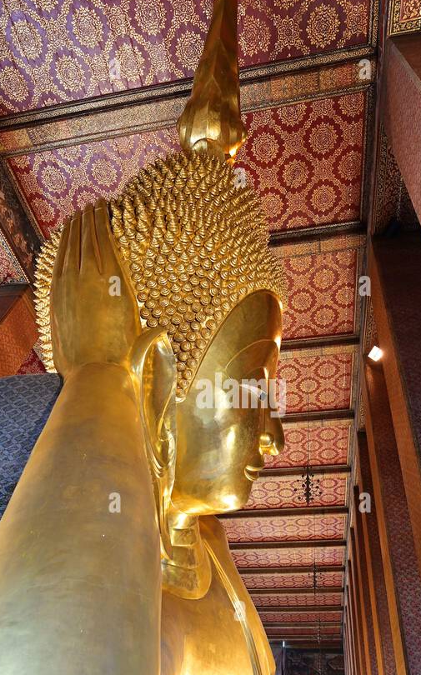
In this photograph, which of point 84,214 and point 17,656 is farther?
point 84,214

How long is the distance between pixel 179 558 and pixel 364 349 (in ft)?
15.3

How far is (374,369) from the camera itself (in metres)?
5.47

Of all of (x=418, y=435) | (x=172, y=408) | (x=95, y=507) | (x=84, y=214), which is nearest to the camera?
(x=95, y=507)

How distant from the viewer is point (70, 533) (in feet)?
2.17

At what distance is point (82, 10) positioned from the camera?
4088mm

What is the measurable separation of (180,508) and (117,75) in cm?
380

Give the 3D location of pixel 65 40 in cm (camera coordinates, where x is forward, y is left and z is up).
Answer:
(422, 93, 188)

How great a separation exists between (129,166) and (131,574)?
4.47 metres

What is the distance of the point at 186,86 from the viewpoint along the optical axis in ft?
14.1

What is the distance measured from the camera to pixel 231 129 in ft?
6.73

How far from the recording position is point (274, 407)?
138 centimetres

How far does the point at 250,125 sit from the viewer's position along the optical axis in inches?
177

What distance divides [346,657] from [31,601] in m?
12.5

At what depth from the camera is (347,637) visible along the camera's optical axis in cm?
1065

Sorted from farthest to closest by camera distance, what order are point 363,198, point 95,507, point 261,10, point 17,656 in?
1. point 363,198
2. point 261,10
3. point 95,507
4. point 17,656

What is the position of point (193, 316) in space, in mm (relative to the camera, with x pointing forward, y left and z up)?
(1306, 35, 41)

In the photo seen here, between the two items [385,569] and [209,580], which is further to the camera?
[385,569]

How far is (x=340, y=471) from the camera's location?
737 cm

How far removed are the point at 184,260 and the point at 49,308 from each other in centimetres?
31

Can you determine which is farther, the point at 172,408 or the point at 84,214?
the point at 84,214

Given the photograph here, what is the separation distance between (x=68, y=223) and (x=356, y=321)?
4.61 m

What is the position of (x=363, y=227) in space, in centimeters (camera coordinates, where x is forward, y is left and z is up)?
(493, -125, 87)
